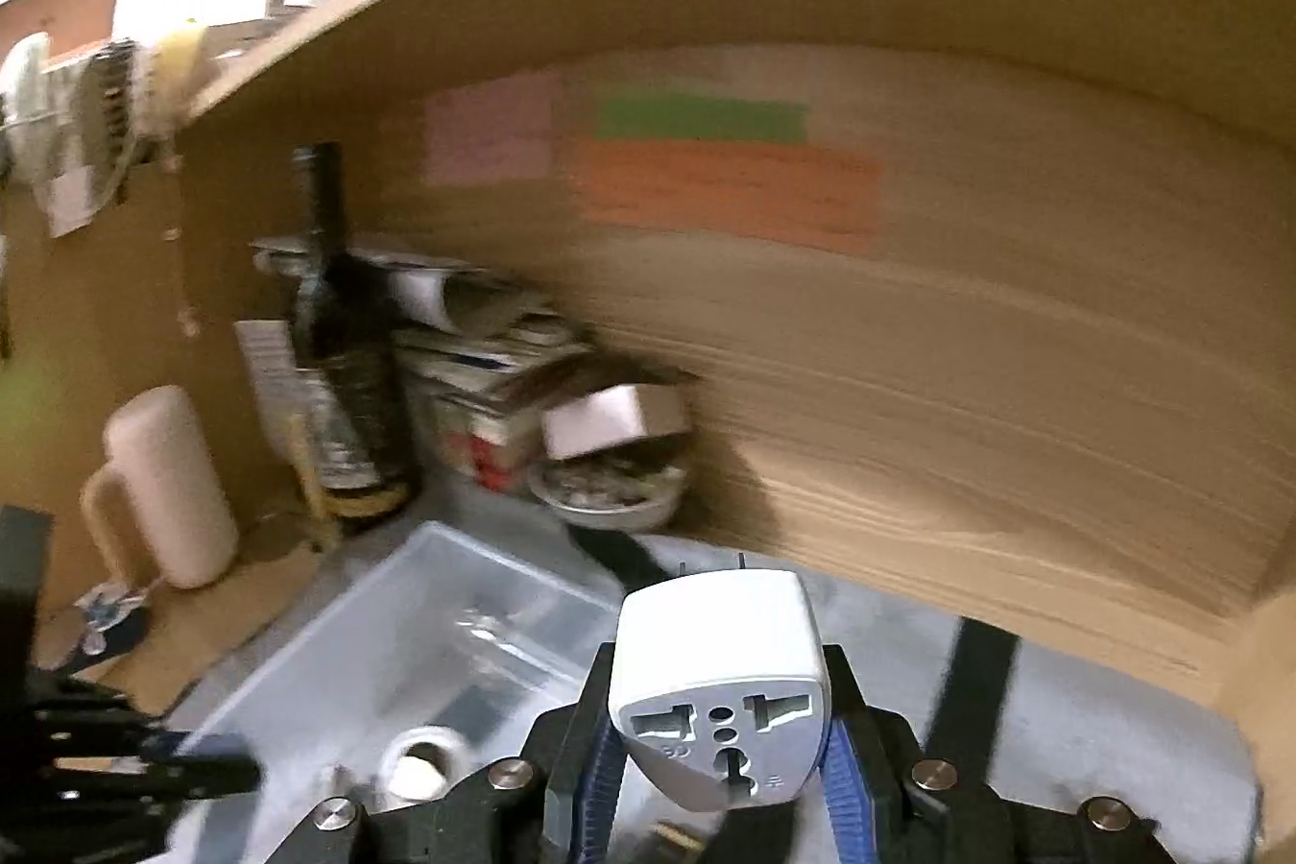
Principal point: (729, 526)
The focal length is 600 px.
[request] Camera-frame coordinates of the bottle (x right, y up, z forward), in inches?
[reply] (-9.0, 4.4, 11.3)
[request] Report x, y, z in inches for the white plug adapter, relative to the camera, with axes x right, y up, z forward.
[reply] (0.0, -1.1, 3.7)
